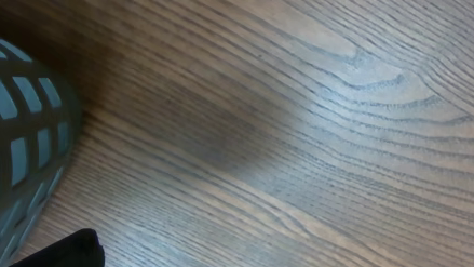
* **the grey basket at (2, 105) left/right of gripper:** Left.
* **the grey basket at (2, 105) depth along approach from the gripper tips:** 5.5 centimetres.
